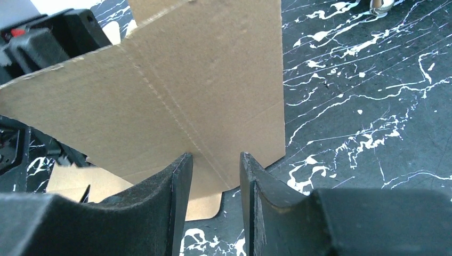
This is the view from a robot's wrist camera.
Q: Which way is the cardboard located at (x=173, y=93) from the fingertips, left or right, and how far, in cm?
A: About 1.9 cm left.
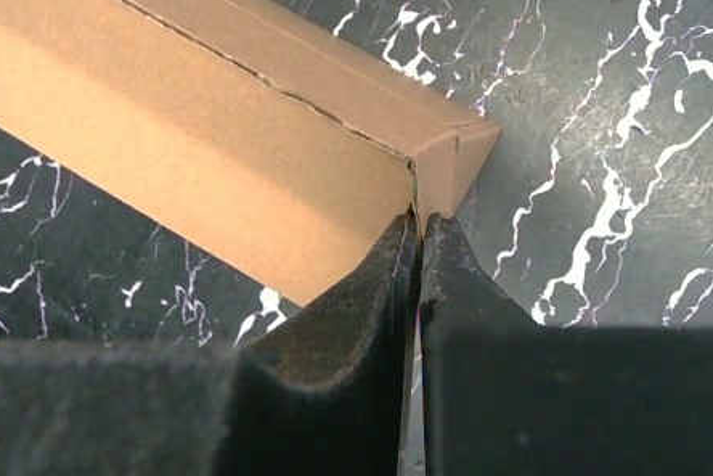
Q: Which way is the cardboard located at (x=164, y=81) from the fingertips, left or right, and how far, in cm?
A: About 6.8 cm left.
